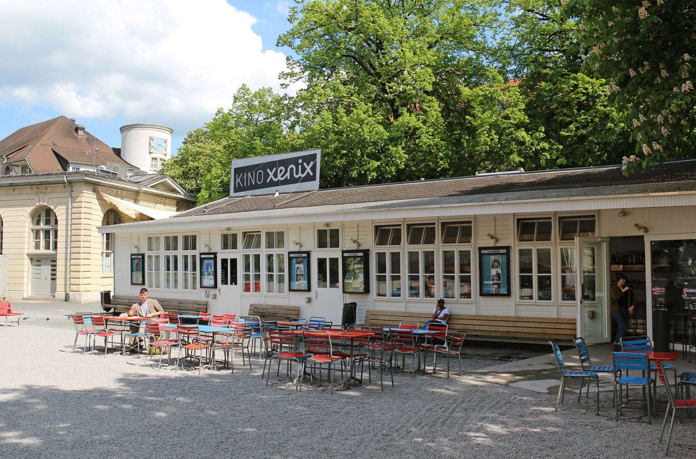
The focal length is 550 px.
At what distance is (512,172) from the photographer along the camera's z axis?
16141mm

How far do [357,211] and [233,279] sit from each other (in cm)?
571

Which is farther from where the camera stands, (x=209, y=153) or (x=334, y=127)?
(x=209, y=153)

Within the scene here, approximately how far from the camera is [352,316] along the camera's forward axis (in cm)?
1400

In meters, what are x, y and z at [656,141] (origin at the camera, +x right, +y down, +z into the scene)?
(4.86, -1.39, 8.73)

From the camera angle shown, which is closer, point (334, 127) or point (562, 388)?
point (562, 388)

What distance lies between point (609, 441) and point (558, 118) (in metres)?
17.9

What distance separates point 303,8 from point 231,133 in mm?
6898

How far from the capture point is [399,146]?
23.6m

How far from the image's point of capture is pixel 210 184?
28.5 m

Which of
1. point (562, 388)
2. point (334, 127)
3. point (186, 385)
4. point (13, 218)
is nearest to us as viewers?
point (562, 388)

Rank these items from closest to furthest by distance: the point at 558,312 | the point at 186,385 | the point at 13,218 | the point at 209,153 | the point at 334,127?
the point at 186,385 < the point at 558,312 < the point at 334,127 < the point at 13,218 < the point at 209,153

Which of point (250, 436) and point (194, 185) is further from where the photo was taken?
point (194, 185)

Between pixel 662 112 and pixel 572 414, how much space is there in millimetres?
4810

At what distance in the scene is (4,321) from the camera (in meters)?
18.6

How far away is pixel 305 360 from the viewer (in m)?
8.68

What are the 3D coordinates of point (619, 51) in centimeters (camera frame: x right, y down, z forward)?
(428, -281, 874)

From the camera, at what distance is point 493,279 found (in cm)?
1252

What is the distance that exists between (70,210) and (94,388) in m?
20.9

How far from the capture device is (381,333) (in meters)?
11.4

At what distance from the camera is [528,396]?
7.79 m

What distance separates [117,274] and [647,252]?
1686 cm

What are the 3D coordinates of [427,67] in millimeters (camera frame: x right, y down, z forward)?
(3500, -7126, 24438)
